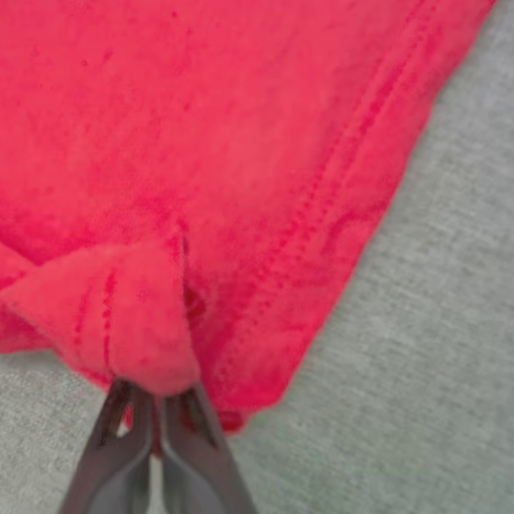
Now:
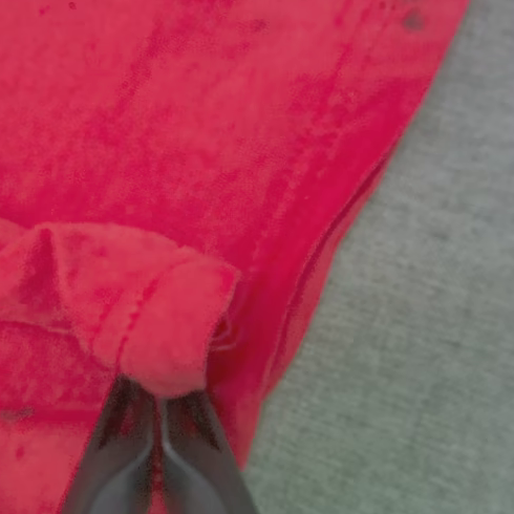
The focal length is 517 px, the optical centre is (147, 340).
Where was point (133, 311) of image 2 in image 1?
moved
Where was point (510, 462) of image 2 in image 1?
out of view
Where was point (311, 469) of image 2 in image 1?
out of view
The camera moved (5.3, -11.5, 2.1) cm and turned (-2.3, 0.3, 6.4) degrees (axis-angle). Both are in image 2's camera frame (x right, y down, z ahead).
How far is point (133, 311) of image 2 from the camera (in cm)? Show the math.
Match in image 1: it moved, so can't triangulate
Depth by eye ≈ 8.8 cm
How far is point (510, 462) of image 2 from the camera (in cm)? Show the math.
Match in image 1: out of view, so can't triangulate
Depth by eye ≈ 9.7 cm
